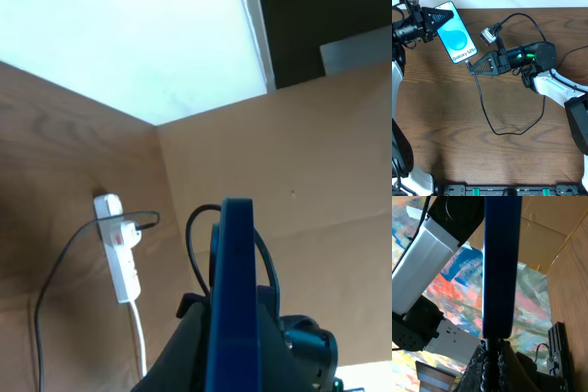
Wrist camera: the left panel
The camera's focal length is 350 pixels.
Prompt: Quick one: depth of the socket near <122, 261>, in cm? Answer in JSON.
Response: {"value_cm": 68.3}

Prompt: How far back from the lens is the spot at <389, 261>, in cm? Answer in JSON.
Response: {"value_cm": 91.9}

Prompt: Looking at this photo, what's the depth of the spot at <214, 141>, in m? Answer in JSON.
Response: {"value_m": 1.054}

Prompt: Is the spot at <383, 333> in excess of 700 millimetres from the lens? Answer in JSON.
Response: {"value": true}

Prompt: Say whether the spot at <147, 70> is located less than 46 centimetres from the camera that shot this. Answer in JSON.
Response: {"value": false}

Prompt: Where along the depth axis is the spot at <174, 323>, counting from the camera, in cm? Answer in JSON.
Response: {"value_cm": 91.2}

